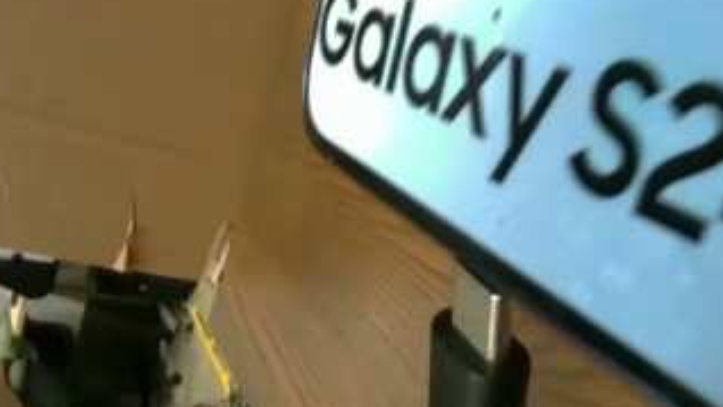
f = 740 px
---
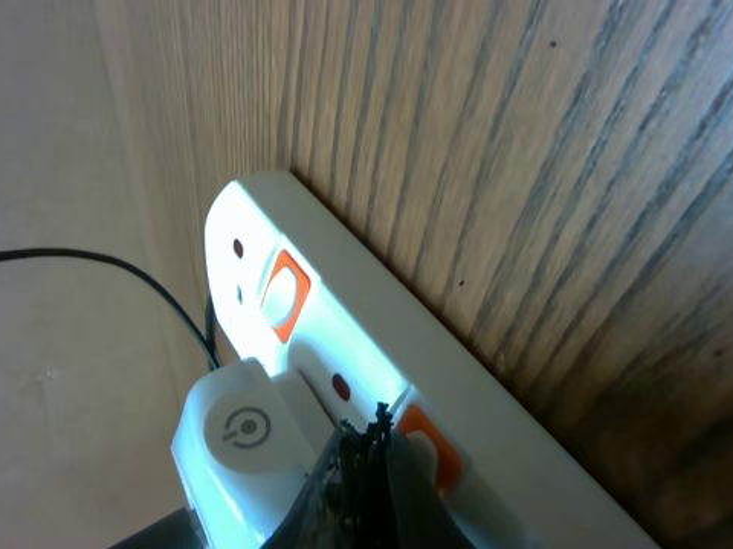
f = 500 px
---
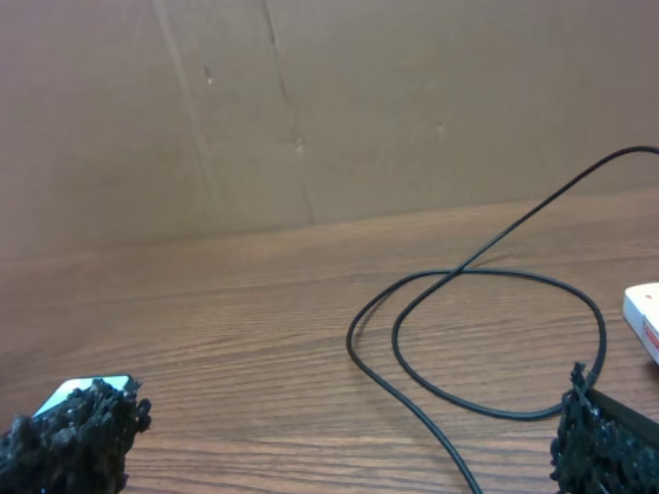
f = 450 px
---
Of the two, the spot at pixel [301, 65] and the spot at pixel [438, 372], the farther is the spot at pixel [301, 65].
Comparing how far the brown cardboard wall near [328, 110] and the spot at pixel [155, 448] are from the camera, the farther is the brown cardboard wall near [328, 110].
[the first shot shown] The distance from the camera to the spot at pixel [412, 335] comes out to 54 centimeters.
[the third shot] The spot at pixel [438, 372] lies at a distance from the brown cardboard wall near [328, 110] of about 38 centimeters.
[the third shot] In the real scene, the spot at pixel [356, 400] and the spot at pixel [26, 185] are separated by 67 centimeters, point to point.
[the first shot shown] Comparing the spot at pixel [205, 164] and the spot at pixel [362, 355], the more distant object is the spot at pixel [205, 164].
